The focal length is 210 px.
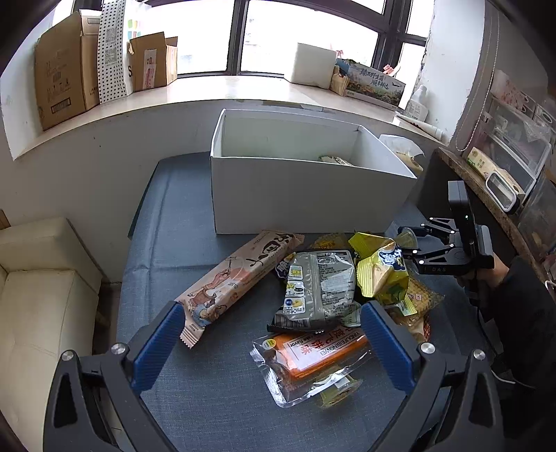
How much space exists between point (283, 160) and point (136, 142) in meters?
0.378

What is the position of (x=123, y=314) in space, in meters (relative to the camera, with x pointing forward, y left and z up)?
(0.197, 0.178, -0.087)

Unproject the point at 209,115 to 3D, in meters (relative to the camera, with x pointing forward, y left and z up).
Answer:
(0.380, 0.137, 0.265)

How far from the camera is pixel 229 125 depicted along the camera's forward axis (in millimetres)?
358

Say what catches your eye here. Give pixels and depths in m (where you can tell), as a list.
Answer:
- yellow chip bag (382, 271): 0.191 m
- cream sofa (38, 295)
- cluttered shelf (504, 167)
- grey packet (319, 288): 0.211 m
- white cardboard box (305, 194): 0.260 m
- long beige biscuit packet (236, 278): 0.212 m

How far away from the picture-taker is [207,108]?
368 millimetres

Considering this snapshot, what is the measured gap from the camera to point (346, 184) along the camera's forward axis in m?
0.253

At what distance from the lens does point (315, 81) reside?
65.1 centimetres

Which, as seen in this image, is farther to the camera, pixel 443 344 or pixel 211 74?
pixel 211 74

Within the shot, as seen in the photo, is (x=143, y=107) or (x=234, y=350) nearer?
(x=234, y=350)

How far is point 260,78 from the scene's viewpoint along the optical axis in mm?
660

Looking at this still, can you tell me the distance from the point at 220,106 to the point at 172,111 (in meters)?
0.104

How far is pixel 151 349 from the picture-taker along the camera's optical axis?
0.070 m

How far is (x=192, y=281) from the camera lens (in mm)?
241

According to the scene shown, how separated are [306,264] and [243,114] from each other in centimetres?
30.1

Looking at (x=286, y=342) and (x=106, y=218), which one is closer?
(x=286, y=342)

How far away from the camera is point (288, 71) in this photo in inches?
25.71

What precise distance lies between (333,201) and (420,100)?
77.6 centimetres
